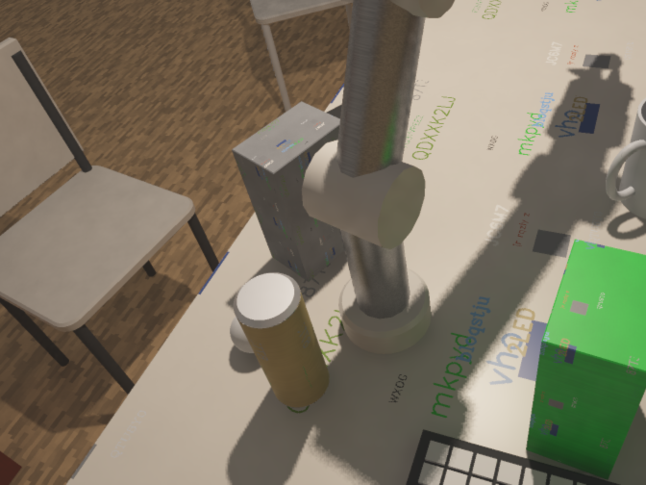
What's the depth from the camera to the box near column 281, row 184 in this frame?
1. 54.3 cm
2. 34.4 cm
1

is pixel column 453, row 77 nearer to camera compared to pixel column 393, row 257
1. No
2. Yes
1

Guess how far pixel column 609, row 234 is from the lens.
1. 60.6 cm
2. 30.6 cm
1

